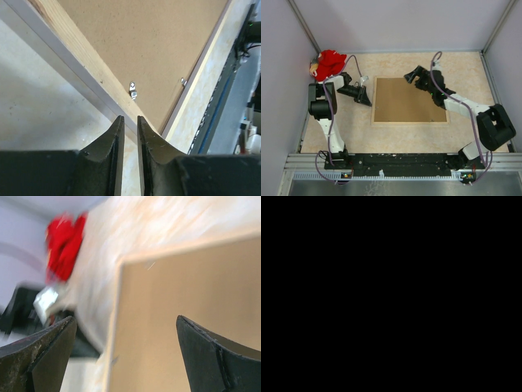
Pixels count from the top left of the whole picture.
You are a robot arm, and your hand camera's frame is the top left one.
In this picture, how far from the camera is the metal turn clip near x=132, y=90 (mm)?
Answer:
179 millimetres
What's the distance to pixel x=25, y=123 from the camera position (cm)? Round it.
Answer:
12 centimetres
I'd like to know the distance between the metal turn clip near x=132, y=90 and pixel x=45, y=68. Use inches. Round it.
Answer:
3 inches
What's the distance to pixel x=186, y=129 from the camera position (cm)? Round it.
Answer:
34 centimetres
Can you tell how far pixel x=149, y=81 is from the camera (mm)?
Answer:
198 millimetres
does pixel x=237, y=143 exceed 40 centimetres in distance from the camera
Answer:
yes
